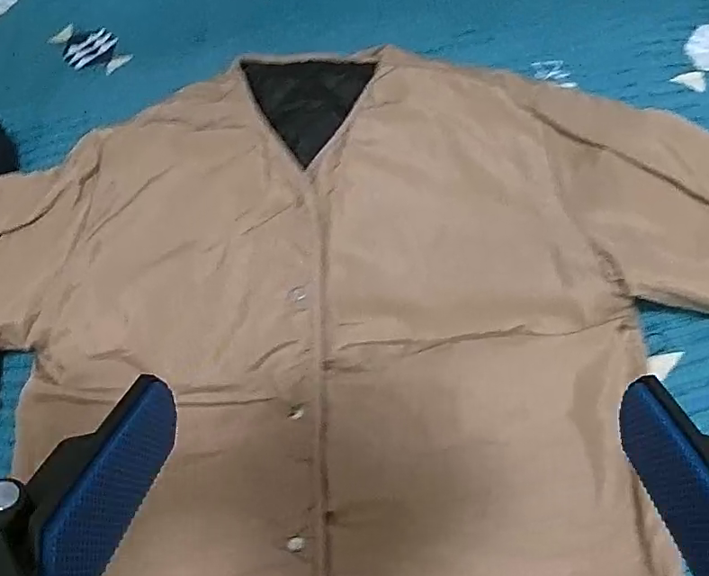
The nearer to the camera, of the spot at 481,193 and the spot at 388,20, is the spot at 481,193.
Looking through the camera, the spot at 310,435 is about 36 cm away.
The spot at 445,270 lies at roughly 40 cm from the camera.
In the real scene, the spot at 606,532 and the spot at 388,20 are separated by 53 cm, point to point.
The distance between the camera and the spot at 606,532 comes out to 31 cm.
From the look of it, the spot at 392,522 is 33 cm from the camera.
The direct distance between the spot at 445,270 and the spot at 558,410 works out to 13 cm.
